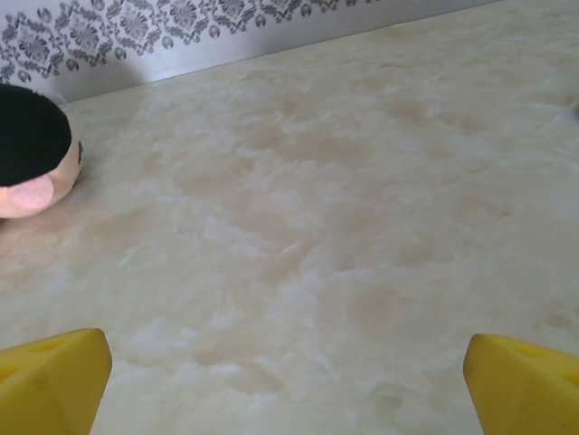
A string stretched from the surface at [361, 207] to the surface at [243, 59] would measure thirty-two centimetres.
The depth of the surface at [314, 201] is twenty-six centimetres.
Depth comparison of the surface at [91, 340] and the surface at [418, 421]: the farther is the surface at [418, 421].
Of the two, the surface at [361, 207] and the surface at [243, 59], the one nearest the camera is the surface at [361, 207].
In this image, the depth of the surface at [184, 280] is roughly twenty-three centimetres.
